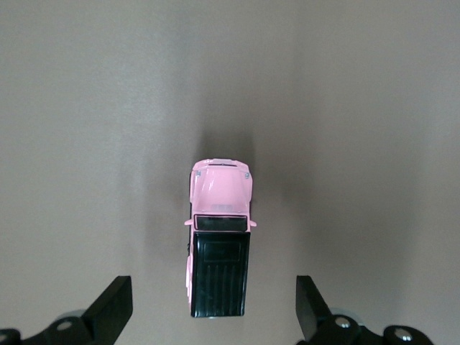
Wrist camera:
**For a 1 inch opening, is the pink jeep toy narrow enough? Return a boolean.**
False

**How long is it, the pink jeep toy? No need to be exact.**
5 inches

**Please report the distance between the lens and the pink jeep toy. No need to be exact.**
8 inches

